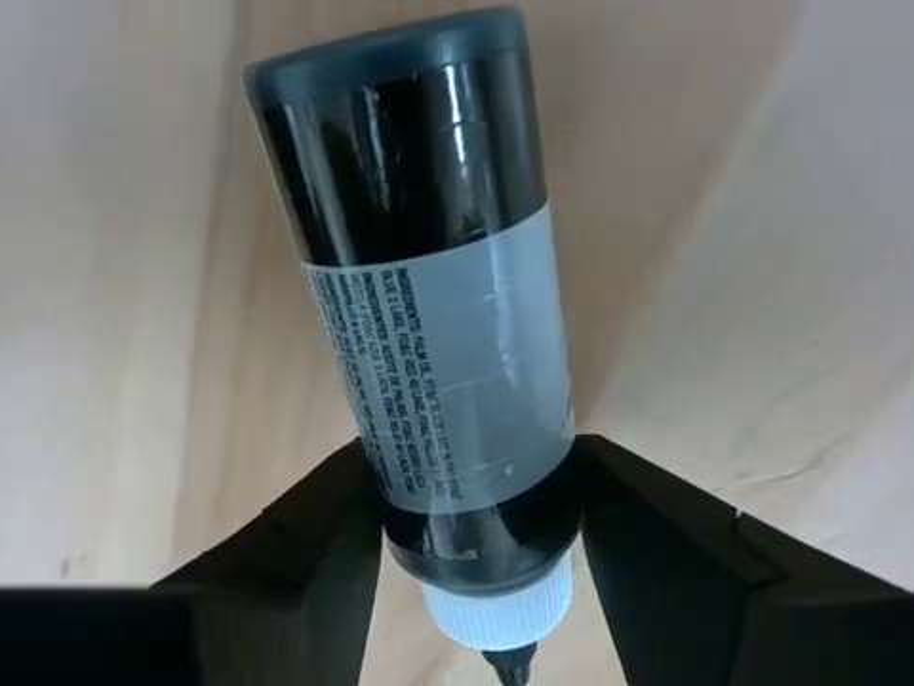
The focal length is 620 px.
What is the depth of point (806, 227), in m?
0.094
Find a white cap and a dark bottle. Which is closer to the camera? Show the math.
White cap: pixel (492, 622), depth: about 9.2 cm
Dark bottle: pixel (395, 107), depth: about 6.4 cm
Compare the depths: 6.4 < 9.2
Closer: dark bottle
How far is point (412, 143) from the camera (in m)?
0.066
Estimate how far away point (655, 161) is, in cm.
9.3
